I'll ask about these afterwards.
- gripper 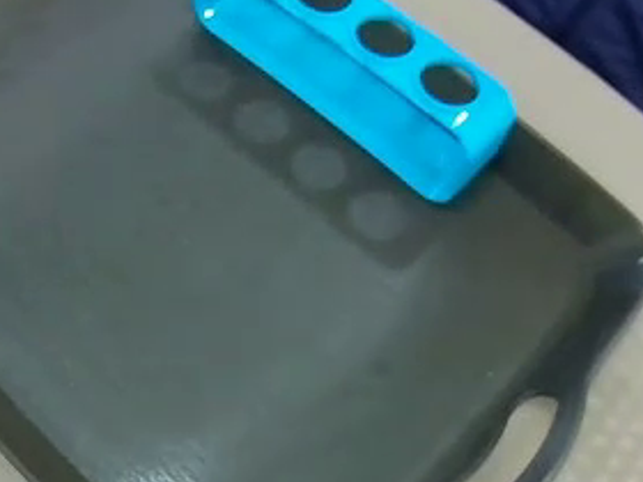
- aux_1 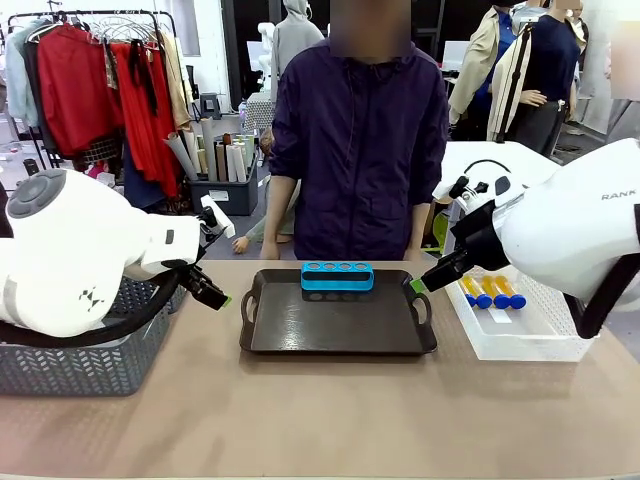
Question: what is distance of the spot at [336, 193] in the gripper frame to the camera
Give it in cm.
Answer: Roughly 41cm.

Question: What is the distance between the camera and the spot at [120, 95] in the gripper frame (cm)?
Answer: Around 42cm.

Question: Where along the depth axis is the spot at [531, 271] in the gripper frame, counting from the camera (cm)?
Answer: Somewhere near 40cm.

